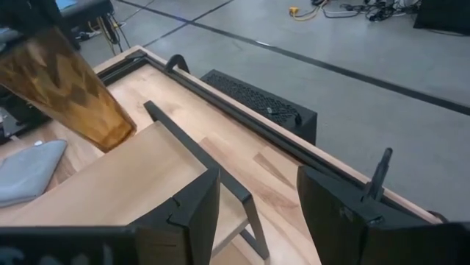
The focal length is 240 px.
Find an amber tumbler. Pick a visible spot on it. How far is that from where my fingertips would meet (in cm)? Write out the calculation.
Where the fingertips would meet: at (259, 175), depth ≈ 10.9 cm
Amber tumbler: at (48, 74), depth ≈ 27.9 cm
Forward = object depth − fingertip depth = 27.9 − 10.9 = 17.0 cm
Right of the fingertips ≈ -23.3 cm
Down from the fingertips ≈ -8.9 cm
Distance = √(forward² + right² + down²) = √(17.0² + (-23.3)² + (-8.9)²) = 30.2 cm
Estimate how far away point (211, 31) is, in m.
2.955
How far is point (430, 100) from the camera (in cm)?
156.9
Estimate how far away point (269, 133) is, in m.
0.465
